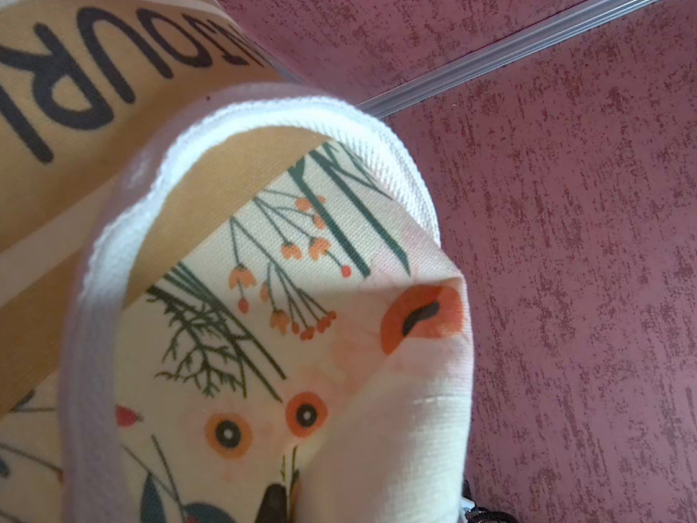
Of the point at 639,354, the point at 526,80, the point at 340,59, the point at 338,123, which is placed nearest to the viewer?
the point at 338,123

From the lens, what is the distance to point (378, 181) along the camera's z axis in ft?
0.48

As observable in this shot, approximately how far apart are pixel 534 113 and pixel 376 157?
0.78 meters

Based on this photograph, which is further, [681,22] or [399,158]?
[681,22]

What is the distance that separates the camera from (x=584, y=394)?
0.79 m

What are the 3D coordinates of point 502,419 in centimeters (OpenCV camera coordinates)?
(28.7, 28.2, 83.7)

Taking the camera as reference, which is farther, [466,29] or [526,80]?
[526,80]

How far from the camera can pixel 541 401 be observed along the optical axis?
32.08 inches

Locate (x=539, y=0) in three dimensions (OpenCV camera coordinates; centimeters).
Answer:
(29.5, -38.6, 71.0)

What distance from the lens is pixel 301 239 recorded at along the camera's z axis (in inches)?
5.63

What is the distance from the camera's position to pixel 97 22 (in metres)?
0.13

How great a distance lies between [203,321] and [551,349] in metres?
0.81

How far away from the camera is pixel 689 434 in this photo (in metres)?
0.74

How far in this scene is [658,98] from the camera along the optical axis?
75.3 centimetres

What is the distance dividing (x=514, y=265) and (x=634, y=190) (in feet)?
0.70

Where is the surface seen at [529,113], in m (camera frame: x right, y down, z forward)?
(0.326, -0.255, 0.820)

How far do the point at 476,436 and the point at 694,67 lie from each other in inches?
27.01

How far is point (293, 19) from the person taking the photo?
580mm

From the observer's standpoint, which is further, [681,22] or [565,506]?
[565,506]

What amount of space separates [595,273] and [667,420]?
9.63 inches

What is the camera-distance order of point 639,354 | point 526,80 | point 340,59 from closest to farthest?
point 340,59 < point 639,354 < point 526,80

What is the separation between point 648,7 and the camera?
756mm

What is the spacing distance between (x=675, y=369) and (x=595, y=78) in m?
0.47
